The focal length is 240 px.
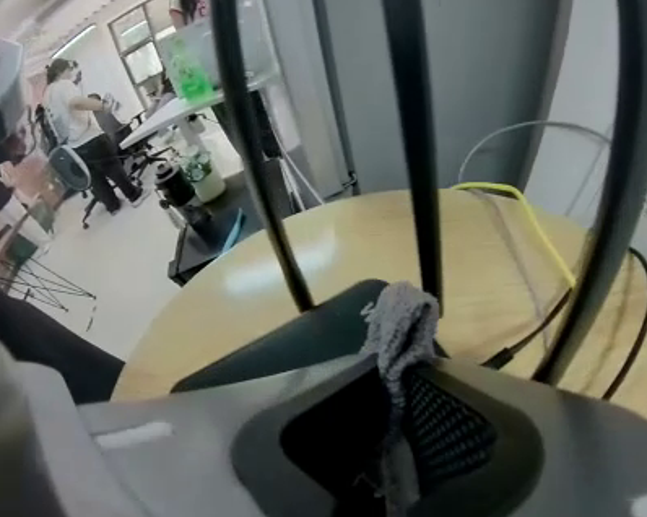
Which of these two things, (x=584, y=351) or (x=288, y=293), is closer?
(x=584, y=351)

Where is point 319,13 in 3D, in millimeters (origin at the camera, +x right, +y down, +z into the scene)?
(-21, -248, 188)

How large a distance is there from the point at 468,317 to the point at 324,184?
25.6cm

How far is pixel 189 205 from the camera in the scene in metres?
0.715

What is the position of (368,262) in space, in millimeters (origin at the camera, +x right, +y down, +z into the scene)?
(41, 4, 225)

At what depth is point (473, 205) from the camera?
0.226 metres

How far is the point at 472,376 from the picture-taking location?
0.073 meters

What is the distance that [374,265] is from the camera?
22.1cm

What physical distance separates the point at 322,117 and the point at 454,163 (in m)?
0.289

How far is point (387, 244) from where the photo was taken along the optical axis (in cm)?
23.0

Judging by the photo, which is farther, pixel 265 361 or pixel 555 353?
pixel 265 361

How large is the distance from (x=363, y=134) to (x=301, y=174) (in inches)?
6.07

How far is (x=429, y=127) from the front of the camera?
0.234 feet

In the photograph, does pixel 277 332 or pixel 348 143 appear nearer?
pixel 277 332

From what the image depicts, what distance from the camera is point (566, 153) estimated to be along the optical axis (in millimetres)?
195

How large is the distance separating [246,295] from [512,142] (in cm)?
61.0

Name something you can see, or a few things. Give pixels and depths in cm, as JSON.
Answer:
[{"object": "router", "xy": [282, 337], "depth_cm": 15.5}, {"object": "antennas", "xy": [412, 70], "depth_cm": 6.0}, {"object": "grey cloth", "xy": [402, 321], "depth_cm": 9.7}]

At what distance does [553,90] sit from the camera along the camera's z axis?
0.956 feet
